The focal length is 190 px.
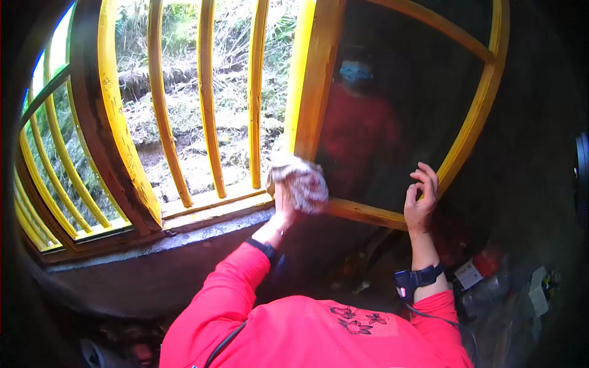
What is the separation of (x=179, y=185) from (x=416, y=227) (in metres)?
0.54

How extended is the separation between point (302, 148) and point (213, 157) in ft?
0.70

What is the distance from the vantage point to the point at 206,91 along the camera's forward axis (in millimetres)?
309

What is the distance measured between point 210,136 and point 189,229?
0.26 metres

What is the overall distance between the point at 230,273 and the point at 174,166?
0.27m

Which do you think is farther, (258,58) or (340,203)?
(340,203)

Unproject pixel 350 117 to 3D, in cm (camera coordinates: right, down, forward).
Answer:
(17.6, -23.5, 64.9)

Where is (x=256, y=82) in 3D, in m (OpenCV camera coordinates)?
(-0.097, -0.208, 0.349)

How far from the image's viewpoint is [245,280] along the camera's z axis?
0.984 feet

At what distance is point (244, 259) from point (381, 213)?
0.38 m

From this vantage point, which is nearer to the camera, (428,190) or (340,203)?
(428,190)

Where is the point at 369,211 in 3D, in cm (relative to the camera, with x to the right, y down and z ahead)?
(18.9, 8.3, 49.8)

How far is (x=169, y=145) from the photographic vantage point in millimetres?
330

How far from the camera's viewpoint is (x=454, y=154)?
33.3 cm

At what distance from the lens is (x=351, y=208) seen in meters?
0.51

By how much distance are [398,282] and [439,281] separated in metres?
0.09

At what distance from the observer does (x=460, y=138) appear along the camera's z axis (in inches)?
12.27

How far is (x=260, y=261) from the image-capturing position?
0.34 meters

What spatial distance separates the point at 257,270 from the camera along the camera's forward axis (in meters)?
0.33

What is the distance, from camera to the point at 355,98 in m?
0.64
